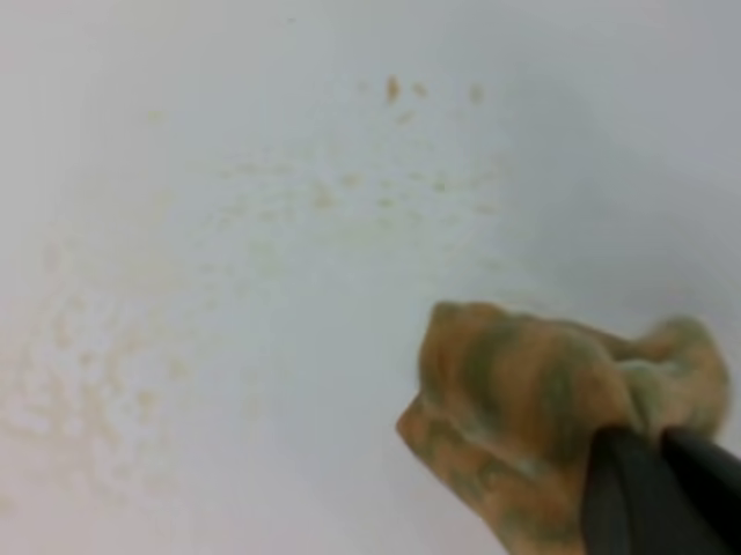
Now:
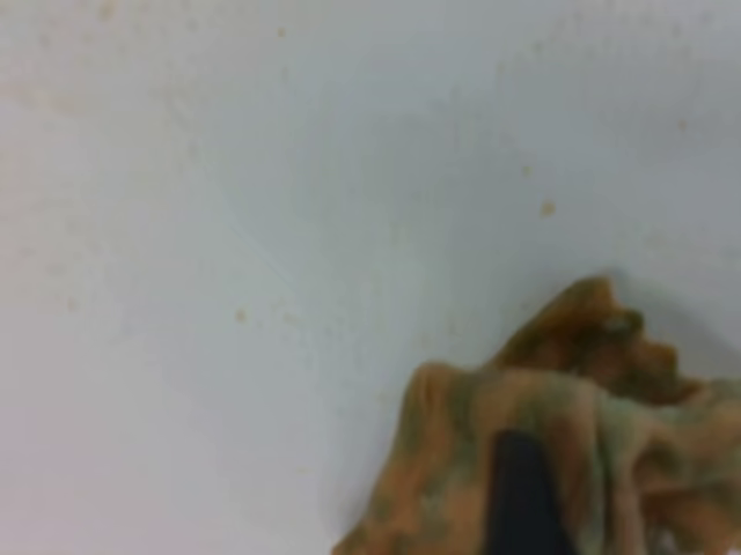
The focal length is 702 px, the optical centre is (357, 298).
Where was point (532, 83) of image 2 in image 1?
out of view
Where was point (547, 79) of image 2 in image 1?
out of view
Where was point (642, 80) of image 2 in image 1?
out of view
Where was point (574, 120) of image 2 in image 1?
out of view
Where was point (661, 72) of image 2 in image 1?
out of view
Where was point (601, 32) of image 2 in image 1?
out of view
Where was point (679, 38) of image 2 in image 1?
out of view
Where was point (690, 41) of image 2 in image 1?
out of view
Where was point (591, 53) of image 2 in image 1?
out of view
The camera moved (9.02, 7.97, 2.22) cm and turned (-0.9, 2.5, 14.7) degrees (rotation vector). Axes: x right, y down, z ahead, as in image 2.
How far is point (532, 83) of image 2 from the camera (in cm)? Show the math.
In image 1: out of view, so can't triangulate
Depth ≈ 22.5 cm
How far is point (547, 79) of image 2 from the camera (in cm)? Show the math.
In image 1: out of view, so can't triangulate
Depth ≈ 22.6 cm
